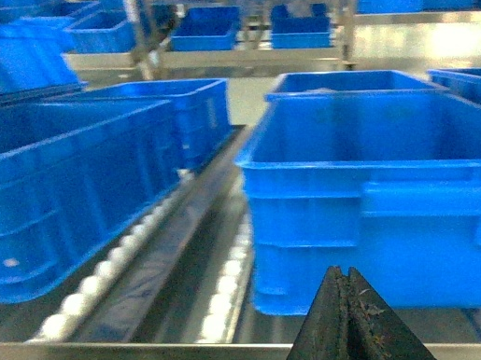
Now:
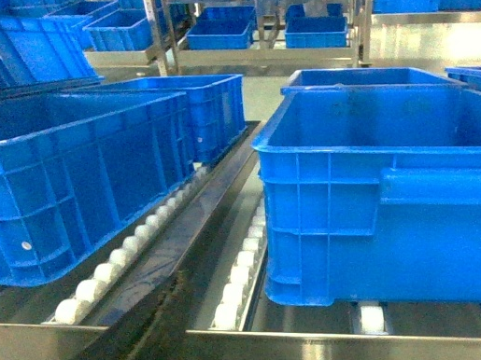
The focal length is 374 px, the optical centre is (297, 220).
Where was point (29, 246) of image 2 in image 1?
[14, 263]
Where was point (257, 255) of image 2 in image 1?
[243, 263]
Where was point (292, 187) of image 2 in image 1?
[276, 202]
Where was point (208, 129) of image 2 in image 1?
[194, 135]
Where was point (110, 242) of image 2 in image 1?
[97, 253]
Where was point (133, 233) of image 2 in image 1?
[119, 244]
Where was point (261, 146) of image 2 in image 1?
[244, 163]
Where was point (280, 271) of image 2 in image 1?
[266, 283]
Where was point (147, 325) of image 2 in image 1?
on the gripper
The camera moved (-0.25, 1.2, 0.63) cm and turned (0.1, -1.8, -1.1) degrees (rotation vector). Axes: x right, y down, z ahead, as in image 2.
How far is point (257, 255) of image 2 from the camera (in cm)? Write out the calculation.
Match in image 1: (243, 263)
Lens distortion: small
With the camera's turn undone = (243, 263) rotated by (-0.1, 1.8, 1.1) degrees = (254, 263)
Shift in y = 263 - 255 = 8 px, too small to triangulate
Estimated depth ~ 50.0 cm
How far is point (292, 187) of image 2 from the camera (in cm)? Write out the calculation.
Match in image 1: (276, 202)
Lens distortion: small
With the camera's turn undone = (276, 202) rotated by (-0.1, 1.8, 1.1) degrees = (288, 202)
Shift in y = 202 - 187 = 15 px
Pixels from centre = 202 - 220 = -18 px
Depth = (focal length * move down - pixels from centre * move ahead) / shift = (374 * 1.2 - (-18) * 0.63) / 15 = (448.8 - (-11.34)) / 15 = 460.14 / 15 = 30.7 cm
